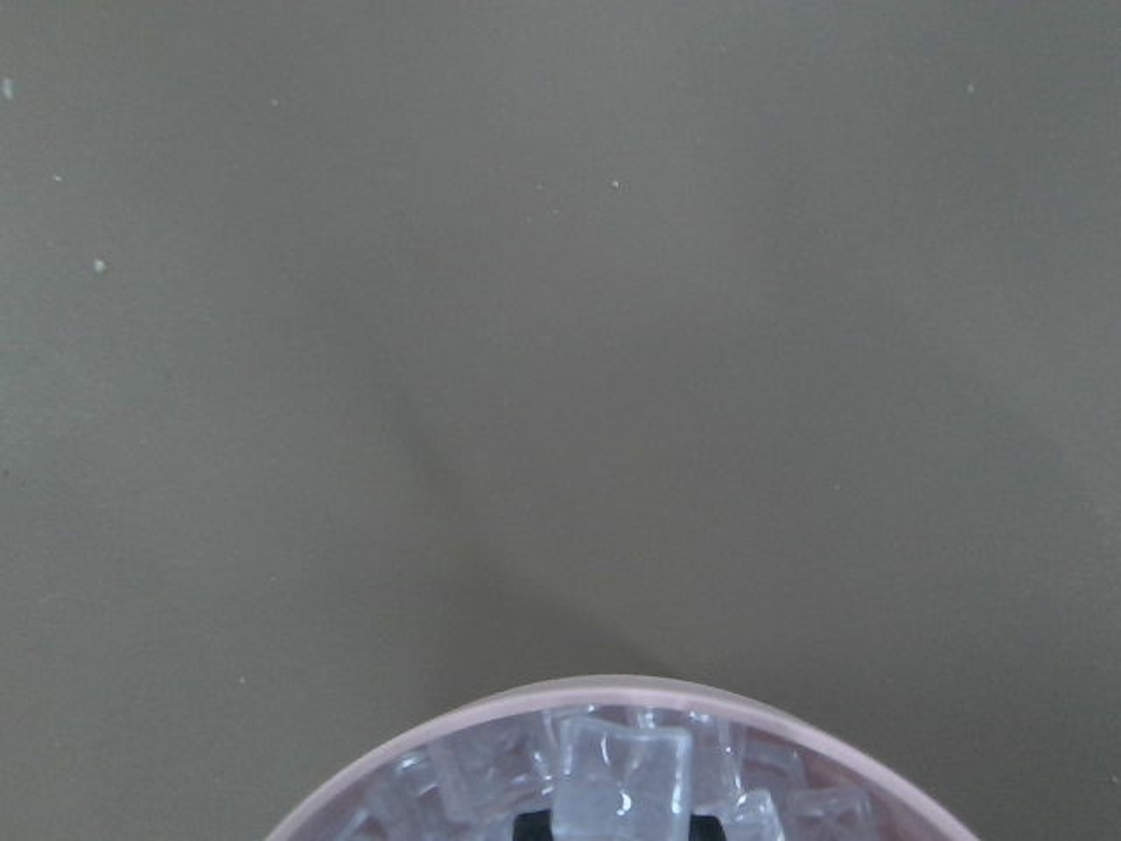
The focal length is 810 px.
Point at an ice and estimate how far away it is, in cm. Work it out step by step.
Location: (824, 813)
Edges: (787, 813), (871, 813)
Size in pixels = 871 − 787 = 84 px
Real size ≈ 1.9 cm
Depth = focal length × real size ÷ size in pixels = 810 × 1.9 ÷ 84 = 18.3 cm
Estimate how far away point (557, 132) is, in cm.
26.3
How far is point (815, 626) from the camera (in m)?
0.254
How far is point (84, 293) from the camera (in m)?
0.276
